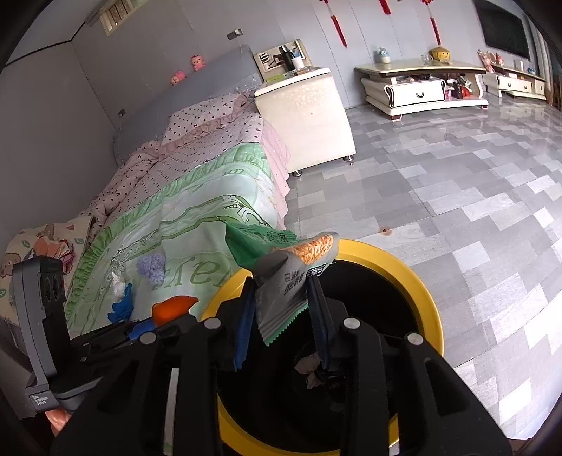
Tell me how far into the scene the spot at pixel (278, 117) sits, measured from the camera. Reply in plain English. Approximately 1092mm.
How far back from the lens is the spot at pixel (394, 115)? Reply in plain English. About 1467mm.
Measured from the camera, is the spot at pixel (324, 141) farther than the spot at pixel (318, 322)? Yes
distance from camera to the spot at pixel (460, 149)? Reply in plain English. Looks like 964mm.
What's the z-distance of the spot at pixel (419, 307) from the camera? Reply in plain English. Roughly 171mm from the viewpoint.
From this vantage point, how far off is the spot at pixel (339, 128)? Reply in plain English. Roughly 1123mm.
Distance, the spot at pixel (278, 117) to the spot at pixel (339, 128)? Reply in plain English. Straight line: 354mm.
